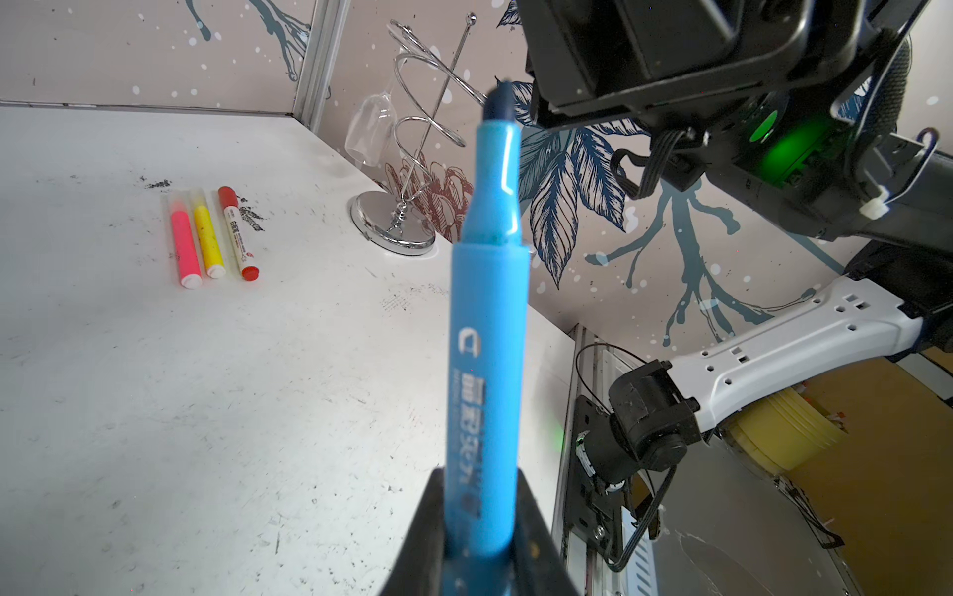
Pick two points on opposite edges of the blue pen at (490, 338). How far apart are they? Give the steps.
Real span ≈ 1.3 cm
Opposite edges: (450, 337), (525, 340)
Span in pixels = sqrt((525 - 450)^2 + (340 - 337)^2) = 75 px
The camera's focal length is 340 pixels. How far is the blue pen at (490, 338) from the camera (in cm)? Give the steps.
Depth = focal length * real span / span in pixels = 340 * 1.3 / 75 = 5.9 cm
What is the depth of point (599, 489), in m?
0.394
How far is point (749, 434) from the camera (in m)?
0.629
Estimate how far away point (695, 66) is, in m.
0.094
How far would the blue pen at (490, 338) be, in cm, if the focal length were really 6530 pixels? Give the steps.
Depth = focal length * real span / span in pixels = 6530 * 1.3 / 75 = 113.2 cm
